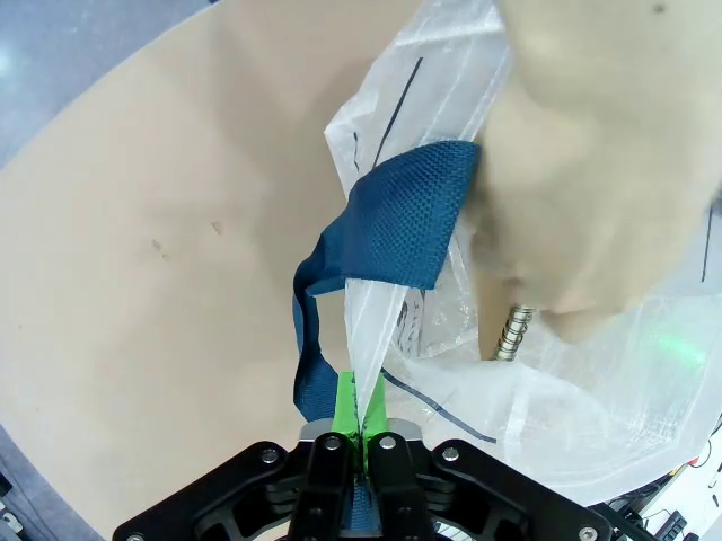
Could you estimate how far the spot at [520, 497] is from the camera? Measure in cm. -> 7.9 cm
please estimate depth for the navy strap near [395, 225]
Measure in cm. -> 11.6 cm
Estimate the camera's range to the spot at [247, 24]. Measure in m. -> 0.319 m
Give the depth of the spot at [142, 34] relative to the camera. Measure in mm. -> 1010 mm
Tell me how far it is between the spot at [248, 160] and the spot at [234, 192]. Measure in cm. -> 3.1 cm
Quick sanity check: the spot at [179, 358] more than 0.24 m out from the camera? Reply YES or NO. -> YES
